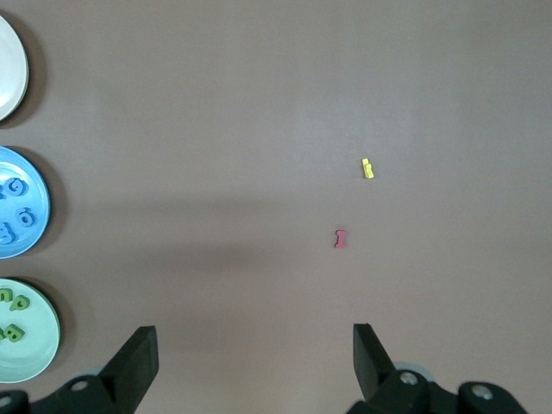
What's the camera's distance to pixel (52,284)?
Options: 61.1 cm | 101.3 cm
61.1 cm
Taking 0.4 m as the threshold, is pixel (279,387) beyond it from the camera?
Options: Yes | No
Yes
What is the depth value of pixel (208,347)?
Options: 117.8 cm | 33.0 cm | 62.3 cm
62.3 cm
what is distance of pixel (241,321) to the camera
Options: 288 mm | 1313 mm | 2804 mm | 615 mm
615 mm
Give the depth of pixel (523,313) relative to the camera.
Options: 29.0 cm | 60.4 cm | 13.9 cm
60.4 cm
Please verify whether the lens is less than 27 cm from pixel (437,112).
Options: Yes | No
No
